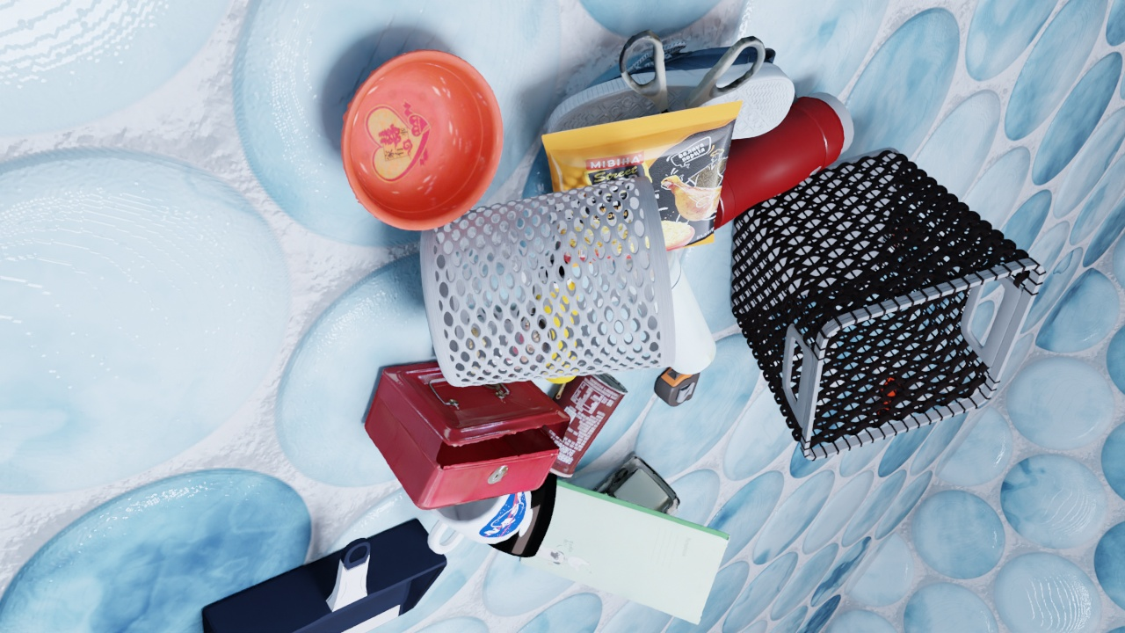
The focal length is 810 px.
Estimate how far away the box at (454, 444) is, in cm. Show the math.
Opposite edges: (364, 427), (567, 427)
Physical size across the line of sight: about 19.4 cm
Size in the image = 567 - 364 = 203 px
Distance from the camera = focal length * physical size / size in the image = 810 * 19.4 / 203 = 77.4 cm
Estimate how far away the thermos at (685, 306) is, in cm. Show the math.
Opposite edges: (683, 250), (664, 368)
Physical size across the line of sight: about 13.9 cm
Size in the image = sqrt((683 - 664)^2 + (368 - 250)^2) = 120 px
Distance from the camera = focal length * physical size / size in the image = 810 * 13.9 / 120 = 93.8 cm
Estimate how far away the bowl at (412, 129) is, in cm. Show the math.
Opposite edges: (421, 50), (421, 231)
Physical size across the line of sight: about 13.4 cm
Size in the image = 231 - 50 = 181 px
Distance from the camera = focal length * physical size / size in the image = 810 * 13.4 / 181 = 60.0 cm
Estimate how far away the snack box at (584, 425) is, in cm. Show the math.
Opposite edges: (612, 376), (549, 471)
Physical size across the line of sight: about 13.2 cm
Size in the image = sqrt((612 - 549)^2 + (471 - 376)^2) = 114 px
Distance from the camera = focal length * physical size / size in the image = 810 * 13.2 / 114 = 93.8 cm
